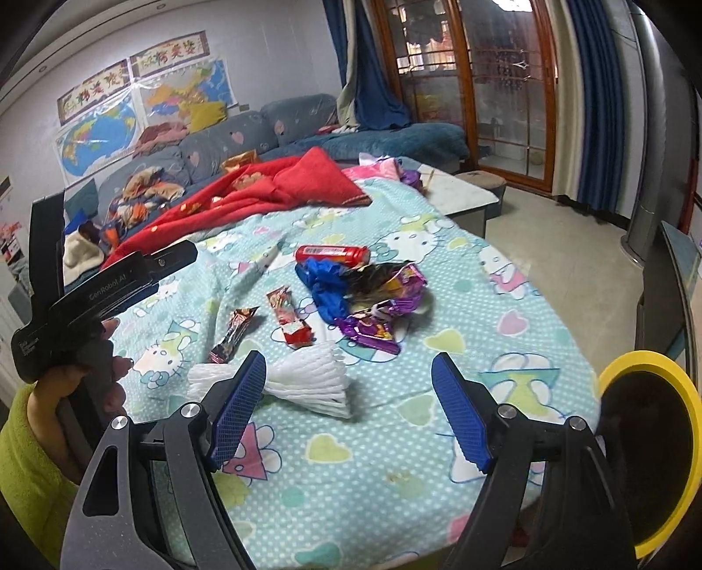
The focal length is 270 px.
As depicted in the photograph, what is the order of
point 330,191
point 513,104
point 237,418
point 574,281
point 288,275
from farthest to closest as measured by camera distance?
1. point 513,104
2. point 574,281
3. point 330,191
4. point 288,275
5. point 237,418

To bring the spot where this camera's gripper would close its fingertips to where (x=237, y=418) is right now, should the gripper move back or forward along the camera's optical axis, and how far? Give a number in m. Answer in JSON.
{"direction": "back", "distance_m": 0.050}

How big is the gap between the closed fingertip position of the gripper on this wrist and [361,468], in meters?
0.09

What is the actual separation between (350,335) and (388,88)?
2.81 metres

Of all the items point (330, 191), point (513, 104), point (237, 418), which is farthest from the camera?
point (513, 104)

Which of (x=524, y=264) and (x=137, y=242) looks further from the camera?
(x=524, y=264)

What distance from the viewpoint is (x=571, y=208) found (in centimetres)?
144.0

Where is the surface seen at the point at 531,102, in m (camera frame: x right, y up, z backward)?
(1.476, 1.504, -1.404)

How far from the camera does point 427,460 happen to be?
5.85 inches

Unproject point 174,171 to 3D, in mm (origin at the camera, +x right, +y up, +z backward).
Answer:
(-1556, 1034, -1863)

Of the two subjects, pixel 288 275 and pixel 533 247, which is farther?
pixel 533 247

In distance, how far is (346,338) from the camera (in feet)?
0.84

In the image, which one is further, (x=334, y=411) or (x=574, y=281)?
(x=574, y=281)

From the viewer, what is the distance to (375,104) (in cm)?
213.5

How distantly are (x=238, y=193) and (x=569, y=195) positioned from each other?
207.2 centimetres

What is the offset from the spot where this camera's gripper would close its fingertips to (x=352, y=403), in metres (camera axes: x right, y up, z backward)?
(0.002, -0.054, -0.068)

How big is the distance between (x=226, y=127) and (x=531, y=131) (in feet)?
9.21

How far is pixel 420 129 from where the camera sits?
5.755ft

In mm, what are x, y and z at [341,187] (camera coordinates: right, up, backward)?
(-14, 190, -487)

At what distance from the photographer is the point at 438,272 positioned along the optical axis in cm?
30.4

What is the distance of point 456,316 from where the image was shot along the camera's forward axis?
0.766 ft

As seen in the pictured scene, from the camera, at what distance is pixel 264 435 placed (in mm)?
180

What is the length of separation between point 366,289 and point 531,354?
17.2cm

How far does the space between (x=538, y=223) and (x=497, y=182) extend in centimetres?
38.5

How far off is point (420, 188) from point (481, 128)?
184.6cm

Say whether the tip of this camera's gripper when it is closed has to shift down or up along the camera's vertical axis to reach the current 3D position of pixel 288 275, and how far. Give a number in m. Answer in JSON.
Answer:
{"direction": "up", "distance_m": 0.053}

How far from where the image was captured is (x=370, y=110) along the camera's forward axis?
7.033 feet
